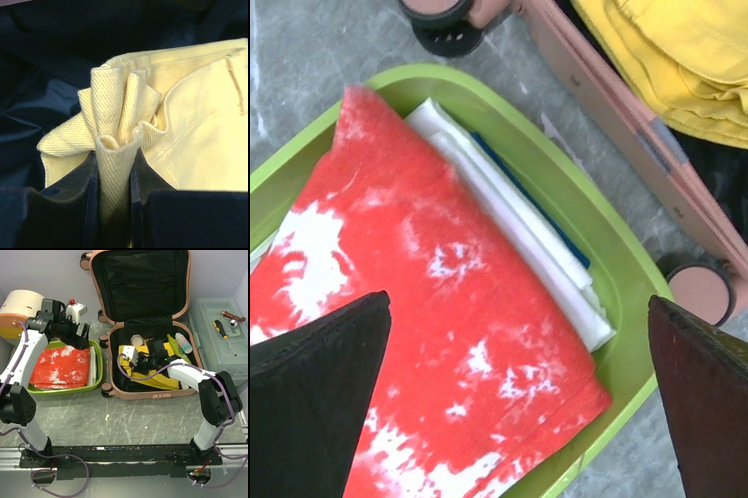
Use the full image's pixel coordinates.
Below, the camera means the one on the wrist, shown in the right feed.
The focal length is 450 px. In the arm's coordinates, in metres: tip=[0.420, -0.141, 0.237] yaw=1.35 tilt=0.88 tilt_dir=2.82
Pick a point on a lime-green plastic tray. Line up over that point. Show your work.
Lime-green plastic tray: at (616, 259)
Where the gripper would land: (500, 274)
Offset right in the image ~ 0.085 m
Offset up in the image ~ 0.010 m
Image right, in the arm's axes = (cos(yaw), sin(yaw)) = (cos(1.35), sin(1.35)) = (0.219, 0.976)
Image up, in the arm's axes = (-sin(yaw), cos(yaw)) = (-0.976, 0.219)
Move = offset right * image right + offset up * image up = 0.085 * (0.219, 0.976) + 0.010 * (-0.976, 0.219) = (0.009, 0.085) m
New position = tip + move = (0.420, -0.141) + (0.009, 0.085) = (0.429, -0.056) m
Distance to move = sqrt(0.009**2 + 0.085**2) = 0.085 m
Already lined up (within 0.02 m)? 0.085 >= 0.02, so no
